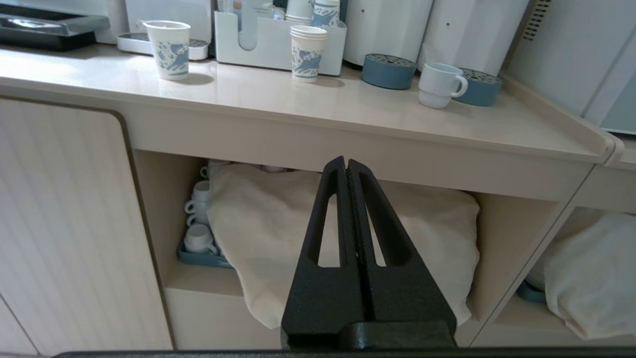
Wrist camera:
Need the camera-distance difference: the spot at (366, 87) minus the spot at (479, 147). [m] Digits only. 0.166
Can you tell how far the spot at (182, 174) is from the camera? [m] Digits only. 0.824
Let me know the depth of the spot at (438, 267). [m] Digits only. 0.818
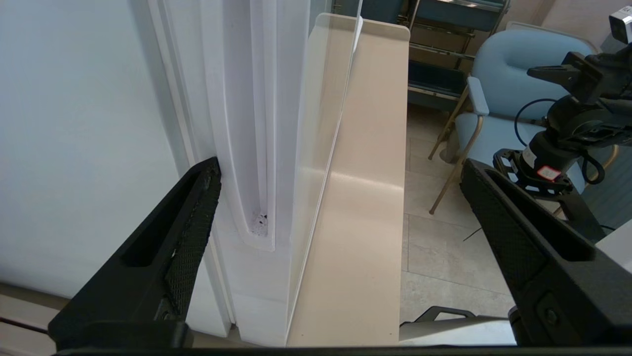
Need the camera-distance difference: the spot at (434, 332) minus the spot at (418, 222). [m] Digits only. -0.638
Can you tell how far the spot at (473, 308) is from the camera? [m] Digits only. 1.383
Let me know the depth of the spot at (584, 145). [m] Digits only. 0.577
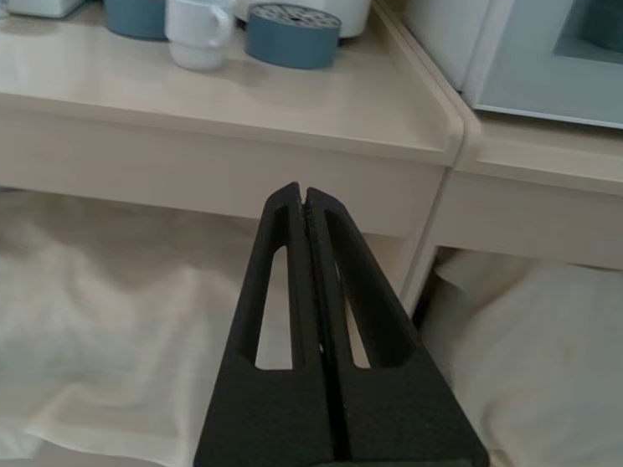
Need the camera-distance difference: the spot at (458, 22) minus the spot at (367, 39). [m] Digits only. -0.166
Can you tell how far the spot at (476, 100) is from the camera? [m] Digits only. 0.600
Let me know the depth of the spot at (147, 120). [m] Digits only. 0.490
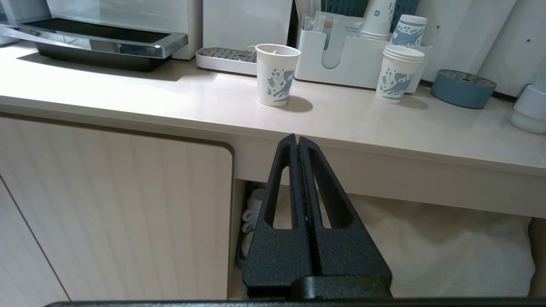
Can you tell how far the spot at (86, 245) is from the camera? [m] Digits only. 0.580
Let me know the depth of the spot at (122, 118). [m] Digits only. 0.410
